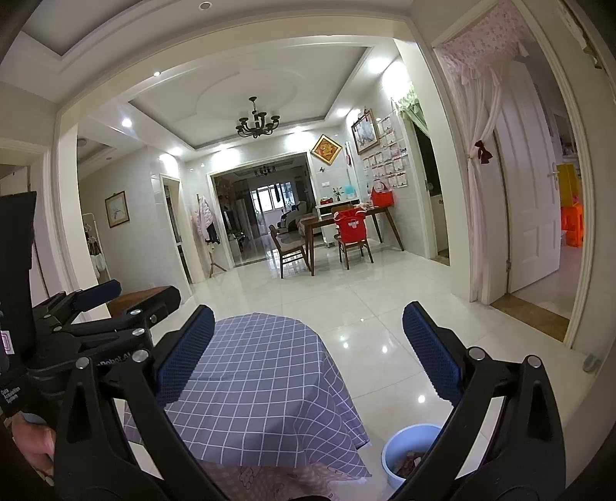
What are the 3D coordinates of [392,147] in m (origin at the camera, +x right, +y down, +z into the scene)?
(1.142, -1.255, 2.984)

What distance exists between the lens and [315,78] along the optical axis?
2.73 m

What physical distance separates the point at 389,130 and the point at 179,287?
3829 mm

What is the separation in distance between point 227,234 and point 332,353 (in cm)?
402.8

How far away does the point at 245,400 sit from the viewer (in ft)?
1.27

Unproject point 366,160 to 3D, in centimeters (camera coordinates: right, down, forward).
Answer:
(99.3, -136.4, 392.3)

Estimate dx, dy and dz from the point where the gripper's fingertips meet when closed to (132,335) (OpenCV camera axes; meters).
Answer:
(-0.091, 0.013, -0.041)

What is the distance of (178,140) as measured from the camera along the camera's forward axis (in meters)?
3.29

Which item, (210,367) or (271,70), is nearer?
(210,367)

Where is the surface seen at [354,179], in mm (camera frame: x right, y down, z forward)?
(924, -1201, 4700)

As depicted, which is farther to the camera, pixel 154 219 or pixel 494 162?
pixel 154 219

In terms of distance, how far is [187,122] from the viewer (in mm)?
2973

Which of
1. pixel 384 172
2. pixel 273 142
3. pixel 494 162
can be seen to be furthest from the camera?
pixel 273 142

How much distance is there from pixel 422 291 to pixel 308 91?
3122 mm

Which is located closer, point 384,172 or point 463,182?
point 463,182

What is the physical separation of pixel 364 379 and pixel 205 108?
357.8cm

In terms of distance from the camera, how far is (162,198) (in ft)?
10.63

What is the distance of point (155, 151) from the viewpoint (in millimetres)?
3144

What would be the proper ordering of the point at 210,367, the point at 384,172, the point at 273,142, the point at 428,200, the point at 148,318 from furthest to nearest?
the point at 273,142 → the point at 384,172 → the point at 428,200 → the point at 210,367 → the point at 148,318

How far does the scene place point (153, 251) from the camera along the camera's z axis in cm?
303.9

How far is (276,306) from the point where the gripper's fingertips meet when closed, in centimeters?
252.7

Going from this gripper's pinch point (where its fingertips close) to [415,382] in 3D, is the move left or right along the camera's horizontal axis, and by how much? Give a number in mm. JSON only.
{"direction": "right", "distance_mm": 573}

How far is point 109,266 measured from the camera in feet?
9.36

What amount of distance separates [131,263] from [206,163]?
2.56 metres

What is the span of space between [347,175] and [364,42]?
3252 mm

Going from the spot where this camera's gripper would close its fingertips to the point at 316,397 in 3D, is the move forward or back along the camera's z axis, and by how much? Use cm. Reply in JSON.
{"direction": "forward", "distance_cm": 26.5}

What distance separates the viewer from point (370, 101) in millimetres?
3098
